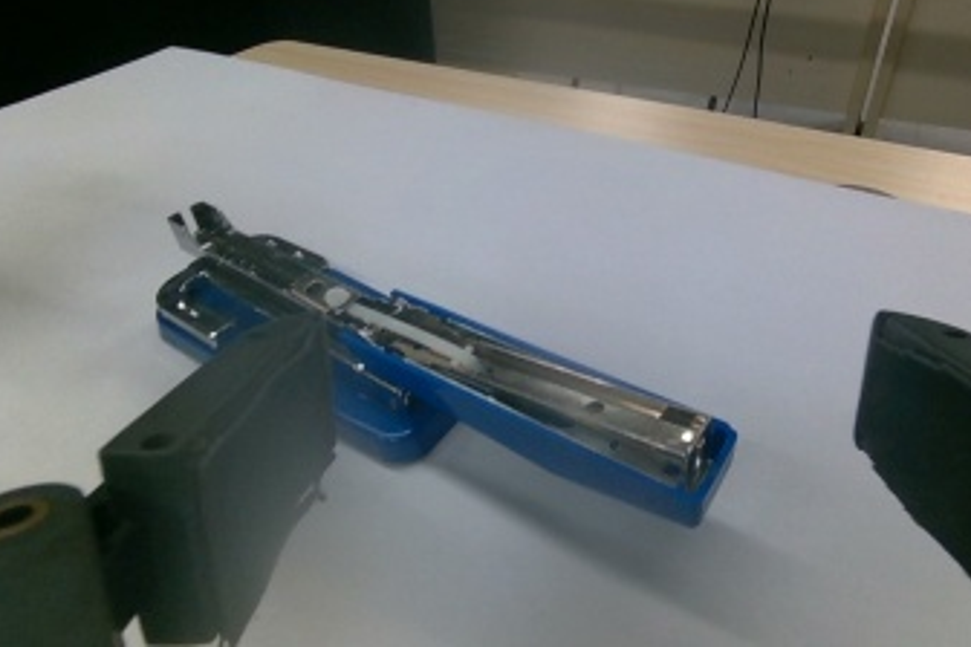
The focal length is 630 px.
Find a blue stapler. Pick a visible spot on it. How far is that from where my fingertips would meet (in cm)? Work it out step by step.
Where the fingertips would meet: pixel (589, 336), depth ~ 11.2 cm
Blue stapler: pixel (432, 371), depth ~ 17.2 cm
Ahead = object depth - fingertip depth = 17.2 - 11.2 = 6.0 cm
Right of the fingertips ~ -3.8 cm
Down from the fingertips ~ 1.3 cm
Total distance = sqrt(ahead**2 + right**2 + down**2) = sqrt(6.0**2 + (-3.8)**2 + 1.3**2) = 7.2 cm
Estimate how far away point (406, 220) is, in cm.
29.1
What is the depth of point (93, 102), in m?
0.442
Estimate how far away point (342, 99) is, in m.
0.410
